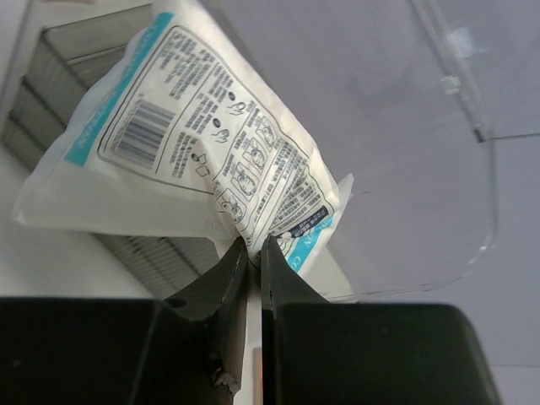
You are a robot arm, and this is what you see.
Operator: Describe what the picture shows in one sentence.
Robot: A dark two-fingered gripper pinches a white plastic packet with teal bands, a barcode and printed instruction drawings, near a clear plastic panel and a wire rack.
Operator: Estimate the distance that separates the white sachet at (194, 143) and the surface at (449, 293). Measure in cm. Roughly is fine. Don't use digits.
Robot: fifty-six centimetres
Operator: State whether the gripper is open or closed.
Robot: Closed on a packet
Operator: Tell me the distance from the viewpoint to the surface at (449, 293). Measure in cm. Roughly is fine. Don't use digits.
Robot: fifty-four centimetres
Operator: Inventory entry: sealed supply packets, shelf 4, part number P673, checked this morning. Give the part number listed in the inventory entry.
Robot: P673
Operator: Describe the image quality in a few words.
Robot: Dim, slightly blurry and tilted
